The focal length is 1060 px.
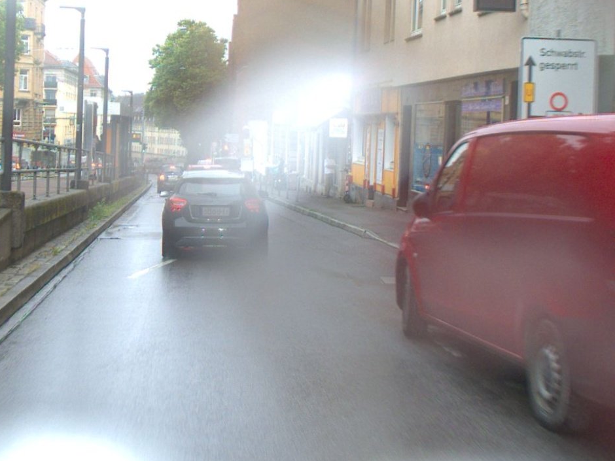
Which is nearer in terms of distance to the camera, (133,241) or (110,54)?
(133,241)

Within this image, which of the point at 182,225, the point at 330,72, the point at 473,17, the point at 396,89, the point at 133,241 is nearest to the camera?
the point at 182,225

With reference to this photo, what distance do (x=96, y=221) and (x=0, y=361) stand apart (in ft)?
49.1

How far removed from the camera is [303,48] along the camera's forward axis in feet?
174

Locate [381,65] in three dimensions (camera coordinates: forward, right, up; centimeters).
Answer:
(3574, 246, 531)

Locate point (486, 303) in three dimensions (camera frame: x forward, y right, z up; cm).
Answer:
(777, 127, -49)

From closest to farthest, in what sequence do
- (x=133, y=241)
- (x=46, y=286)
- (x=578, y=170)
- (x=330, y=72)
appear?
(x=578, y=170)
(x=46, y=286)
(x=133, y=241)
(x=330, y=72)

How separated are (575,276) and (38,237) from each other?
1139cm

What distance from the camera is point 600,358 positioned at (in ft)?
19.4

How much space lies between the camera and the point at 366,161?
123 ft

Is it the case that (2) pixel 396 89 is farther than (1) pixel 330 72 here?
No

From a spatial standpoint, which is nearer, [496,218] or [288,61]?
[496,218]

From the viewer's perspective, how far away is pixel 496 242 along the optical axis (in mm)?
7487

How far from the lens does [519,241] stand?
7.12m

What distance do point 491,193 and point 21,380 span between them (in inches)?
140

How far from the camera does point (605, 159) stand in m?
6.00

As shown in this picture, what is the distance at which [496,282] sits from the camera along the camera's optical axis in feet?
24.9

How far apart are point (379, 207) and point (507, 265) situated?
1026 inches

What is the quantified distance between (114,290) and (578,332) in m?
7.39

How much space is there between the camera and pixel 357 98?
3987cm

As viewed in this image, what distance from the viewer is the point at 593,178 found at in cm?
613

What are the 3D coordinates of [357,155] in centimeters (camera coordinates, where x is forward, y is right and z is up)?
(4012, 186, 271)

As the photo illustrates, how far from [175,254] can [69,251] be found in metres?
1.70
